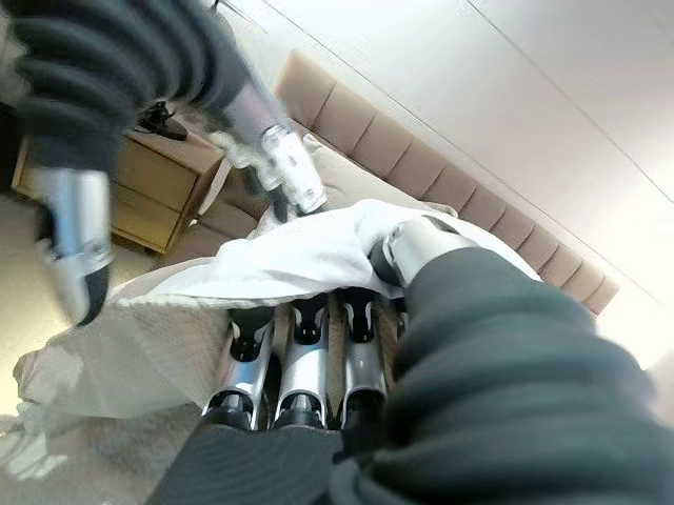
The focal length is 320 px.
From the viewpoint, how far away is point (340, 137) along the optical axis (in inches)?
49.10

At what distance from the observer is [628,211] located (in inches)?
64.18

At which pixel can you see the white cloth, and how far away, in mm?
[306,247], 100 mm

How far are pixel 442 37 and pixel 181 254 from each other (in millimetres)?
1227

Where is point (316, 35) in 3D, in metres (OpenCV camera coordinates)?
(-0.085, -0.840, 1.211)

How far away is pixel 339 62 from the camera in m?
1.258

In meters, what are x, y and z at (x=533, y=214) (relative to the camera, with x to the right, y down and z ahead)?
(0.954, -0.229, 1.615)

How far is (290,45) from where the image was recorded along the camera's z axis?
1201 mm

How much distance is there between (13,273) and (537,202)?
6.391ft

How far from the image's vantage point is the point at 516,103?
1379 millimetres

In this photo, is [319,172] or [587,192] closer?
[319,172]

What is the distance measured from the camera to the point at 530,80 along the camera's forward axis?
1.336 metres

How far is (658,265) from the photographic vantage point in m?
1.781

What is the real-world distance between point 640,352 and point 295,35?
2.705 metres

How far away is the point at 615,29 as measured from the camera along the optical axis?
124.4 cm

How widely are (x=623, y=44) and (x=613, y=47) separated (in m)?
0.040
